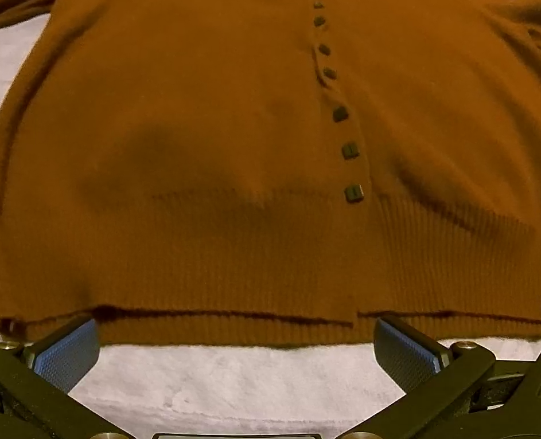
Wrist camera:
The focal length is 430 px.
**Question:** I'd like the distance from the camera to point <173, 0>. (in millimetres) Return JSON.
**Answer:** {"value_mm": 329}

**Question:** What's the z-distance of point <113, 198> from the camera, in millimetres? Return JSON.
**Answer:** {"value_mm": 232}

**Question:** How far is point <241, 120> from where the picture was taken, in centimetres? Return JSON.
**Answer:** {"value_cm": 26.0}

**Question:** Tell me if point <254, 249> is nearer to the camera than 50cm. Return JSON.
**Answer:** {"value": true}

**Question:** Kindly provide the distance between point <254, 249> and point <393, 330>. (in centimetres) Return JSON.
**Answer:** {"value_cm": 11.5}

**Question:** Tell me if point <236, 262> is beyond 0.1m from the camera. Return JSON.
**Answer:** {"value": true}

